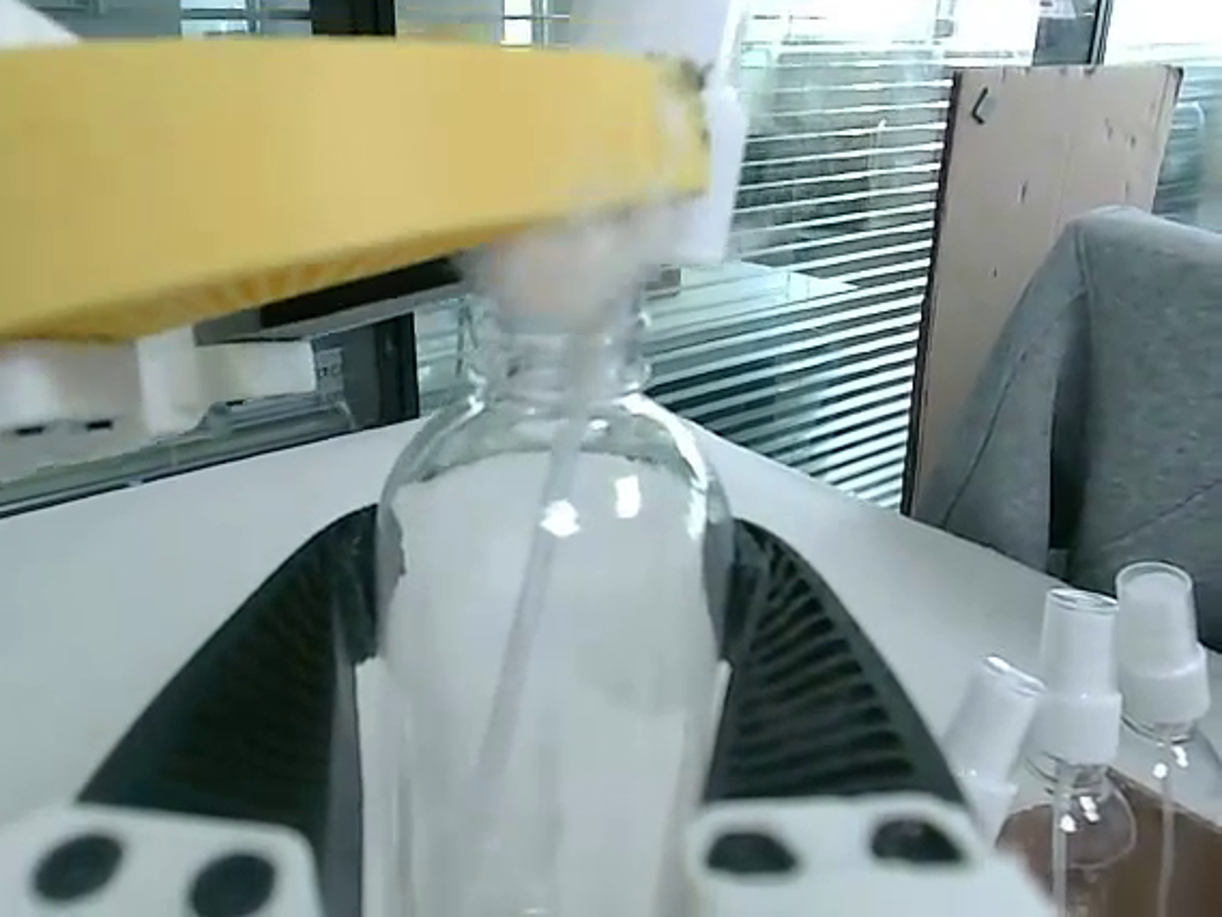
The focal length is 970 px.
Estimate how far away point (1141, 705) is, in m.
0.283
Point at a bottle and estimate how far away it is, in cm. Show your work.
Pixel: (565, 830)
Edges: (381, 609), (722, 609)
Apparent span = 722 - 381 = 341 px
True span: about 4.4 cm
Depth = focal length * true span / apparent span = 970 * 4.4 / 341 = 12.5 cm
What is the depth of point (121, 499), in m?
0.664
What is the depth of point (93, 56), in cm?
8.0
